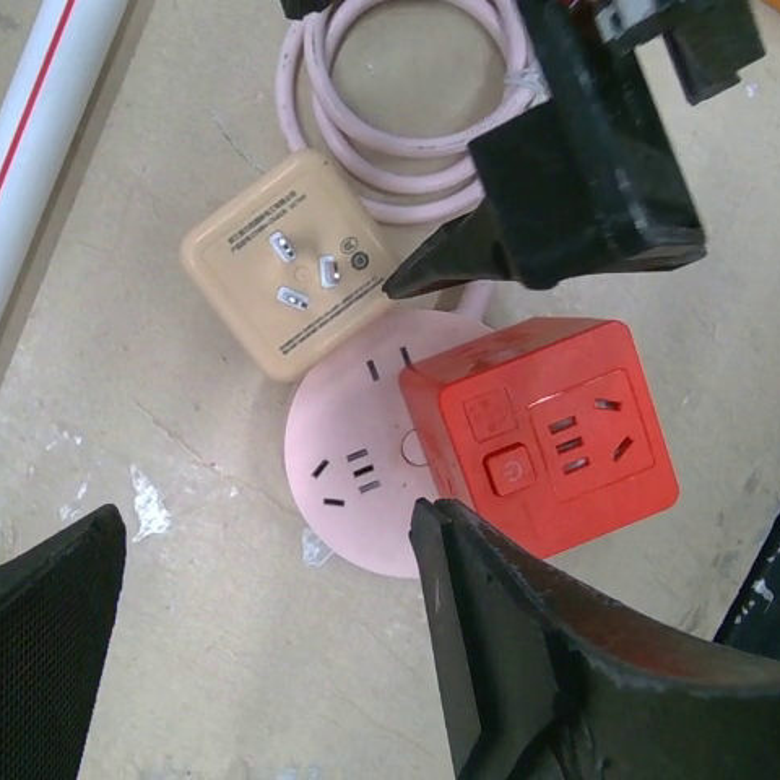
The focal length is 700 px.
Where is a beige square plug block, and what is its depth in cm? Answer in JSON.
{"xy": [286, 260], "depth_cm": 21.4}
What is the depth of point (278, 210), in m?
0.212
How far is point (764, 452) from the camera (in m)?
0.297
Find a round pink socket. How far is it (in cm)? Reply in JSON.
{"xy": [353, 454], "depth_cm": 25.5}
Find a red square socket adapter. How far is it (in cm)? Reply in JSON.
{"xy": [530, 402], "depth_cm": 19.7}
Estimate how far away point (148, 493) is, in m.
0.280
